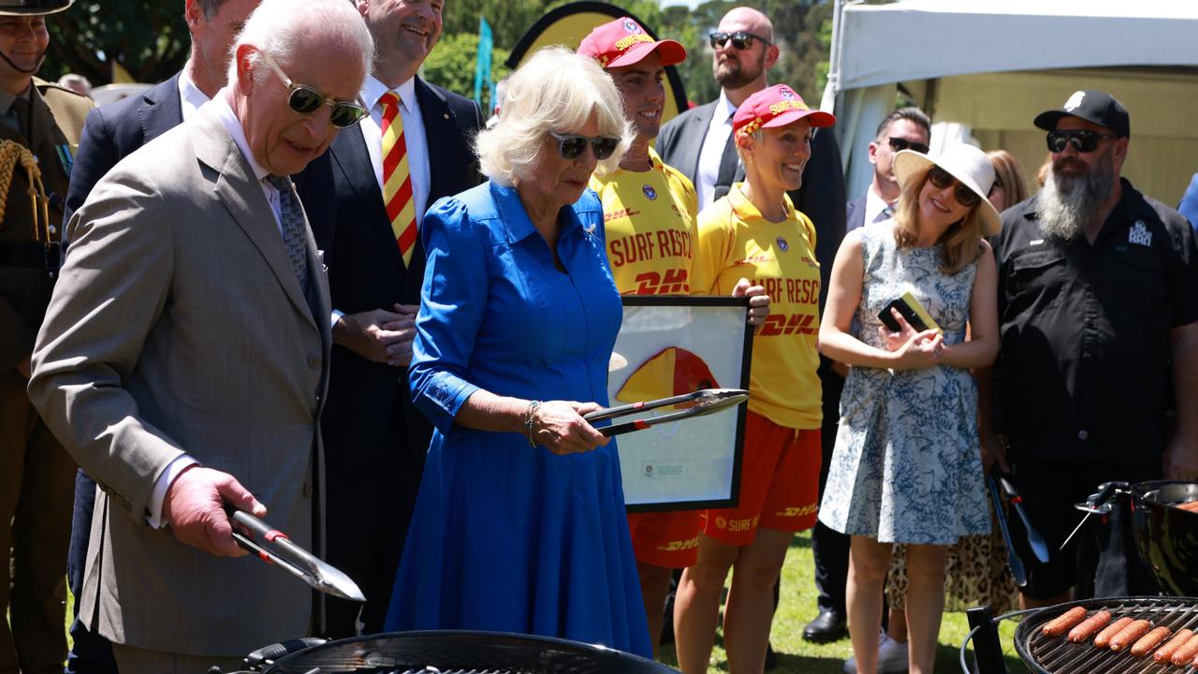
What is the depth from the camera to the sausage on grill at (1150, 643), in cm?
266.0
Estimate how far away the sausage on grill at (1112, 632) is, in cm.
271.7
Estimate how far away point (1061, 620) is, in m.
2.754
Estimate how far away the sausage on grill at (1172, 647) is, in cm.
260.9
